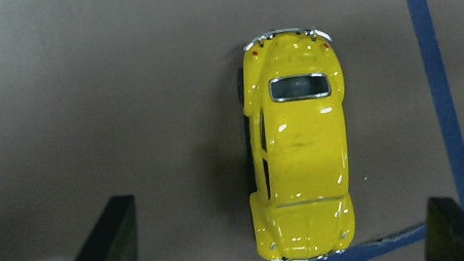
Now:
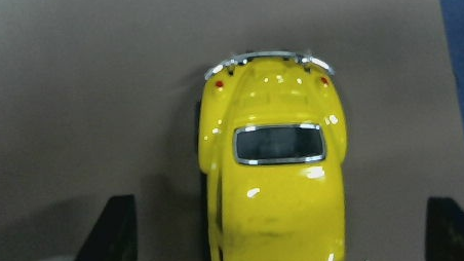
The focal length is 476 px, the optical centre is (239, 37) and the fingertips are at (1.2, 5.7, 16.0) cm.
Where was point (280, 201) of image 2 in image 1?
[302, 123]
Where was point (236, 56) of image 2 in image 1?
[264, 33]
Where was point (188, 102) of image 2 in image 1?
[231, 70]
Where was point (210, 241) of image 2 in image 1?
[256, 164]
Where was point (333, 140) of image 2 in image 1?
[335, 85]
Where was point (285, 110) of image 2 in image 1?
[301, 65]
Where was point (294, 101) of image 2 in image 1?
[306, 59]
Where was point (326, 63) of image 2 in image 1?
[326, 33]
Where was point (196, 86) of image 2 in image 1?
[237, 58]
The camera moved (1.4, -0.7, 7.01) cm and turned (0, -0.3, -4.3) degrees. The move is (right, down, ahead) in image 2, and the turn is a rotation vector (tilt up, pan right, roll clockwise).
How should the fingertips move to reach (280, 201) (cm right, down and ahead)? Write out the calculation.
In image 1: (302, 123)
Lens distortion: small
With the camera's turn undone = (302, 123) rotated by (0, 0.3, 4.3) degrees = (298, 128)
Parallax in y = 128 - 201 = -73 px
Pixels from centre = 128 - 37 = 91 px
Depth = (focal length * move down - pixels from centre * move ahead) / parallax = (476 * (-0.7) - 91 * 7.01) / (-73) = (-333.2 - 637.91) / (-73) = -971.11 / (-73) = 13.3 cm
Right of the camera = (x - centre x) * depth / focal length = (280 - 239) * 13.3 / 476 = 1.1 cm
Down from the camera = (y - centre y) * depth / focal length = (201 - 37) * 13.3 / 476 = 4.6 cm
From the fingertips = (right, down, depth) - fingertips = (1.1, 4.6, 13.3) - (1.2, 5.7, 16.0) = (-0.1, -1.1, -2.7) cm
Is that point where the fingertips would close? maybe
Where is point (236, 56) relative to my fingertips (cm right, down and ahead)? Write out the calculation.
In image 1: (264, 33)
Lens distortion: small
With the camera's turn undone = (264, 33) rotated by (0, 0.3, 4.3) degrees = (267, 35)
Parallax in x = 267 - 236 = 31 px
Pixels from centre = 267 - 239 = 28 px
Depth = (focal length * move right - pixels from centre * move ahead) / parallax = (476 * 1.4 - 28 * 7.01) / 31 = (666.4 - 196.28) / 31 = 470.12 / 31 = 15.2 cm
Right of the camera = (x - centre x) * depth / focal length = (236 - 239) * 15.2 / 476 = -0.1 cm
Down from the camera = (y - centre y) * depth / focal length = (56 - 37) * 15.2 / 476 = 0.6 cm
From the fingertips = (right, down, depth) - fingertips = (-0.1, 0.6, 15.2) - (1.2, 5.7, 16.0) = (-1.3, -5.1, -0.8) cm
Is that point where the fingertips would close? no
